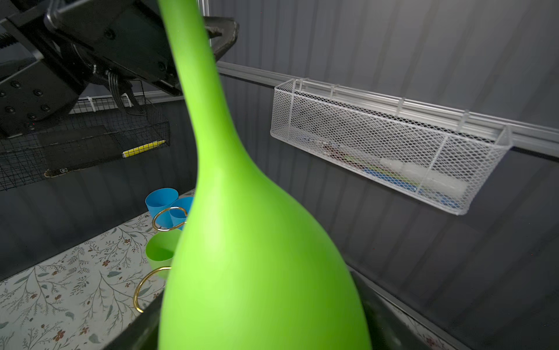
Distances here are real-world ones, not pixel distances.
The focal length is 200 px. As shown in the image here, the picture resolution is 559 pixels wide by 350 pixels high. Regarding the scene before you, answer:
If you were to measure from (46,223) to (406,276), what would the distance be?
1027 millimetres

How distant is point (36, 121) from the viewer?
0.191 m

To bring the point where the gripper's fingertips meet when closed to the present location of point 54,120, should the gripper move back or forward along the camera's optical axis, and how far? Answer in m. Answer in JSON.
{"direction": "forward", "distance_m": 0.108}

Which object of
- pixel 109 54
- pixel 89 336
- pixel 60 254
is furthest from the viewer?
pixel 60 254

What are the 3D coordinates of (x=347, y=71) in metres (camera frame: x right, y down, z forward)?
(0.178, -0.211, 0.445)

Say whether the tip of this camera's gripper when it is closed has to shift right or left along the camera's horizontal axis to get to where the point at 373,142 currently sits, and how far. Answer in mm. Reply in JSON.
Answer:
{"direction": "right", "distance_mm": 198}

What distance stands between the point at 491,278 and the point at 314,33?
2.032 feet

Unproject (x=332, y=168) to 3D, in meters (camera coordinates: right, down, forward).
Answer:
(0.181, -0.007, 0.556)

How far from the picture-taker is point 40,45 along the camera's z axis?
17.9 cm

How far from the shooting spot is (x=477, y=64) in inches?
12.37

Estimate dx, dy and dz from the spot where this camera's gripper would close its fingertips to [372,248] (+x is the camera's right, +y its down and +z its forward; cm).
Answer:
(29.5, 15.8, 46.2)

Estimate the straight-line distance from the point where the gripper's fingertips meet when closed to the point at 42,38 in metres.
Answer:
0.279

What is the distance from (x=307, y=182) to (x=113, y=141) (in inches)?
22.40

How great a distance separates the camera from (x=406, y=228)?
1.566 feet

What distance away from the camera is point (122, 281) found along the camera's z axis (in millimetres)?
523

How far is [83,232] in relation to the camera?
0.654 m

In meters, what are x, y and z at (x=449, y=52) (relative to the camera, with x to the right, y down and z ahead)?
(0.306, -0.187, 0.331)

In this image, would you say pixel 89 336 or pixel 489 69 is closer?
pixel 489 69

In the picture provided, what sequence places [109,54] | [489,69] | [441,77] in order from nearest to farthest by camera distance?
[109,54]
[489,69]
[441,77]

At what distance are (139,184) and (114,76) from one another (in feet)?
2.163

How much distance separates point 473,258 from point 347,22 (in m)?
0.533

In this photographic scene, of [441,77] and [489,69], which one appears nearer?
[489,69]

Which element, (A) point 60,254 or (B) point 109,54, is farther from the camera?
(A) point 60,254

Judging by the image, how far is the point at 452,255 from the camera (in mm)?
431

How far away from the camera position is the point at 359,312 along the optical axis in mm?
66

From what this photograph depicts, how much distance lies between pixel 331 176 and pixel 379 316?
0.516 meters

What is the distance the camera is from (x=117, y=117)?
600 mm
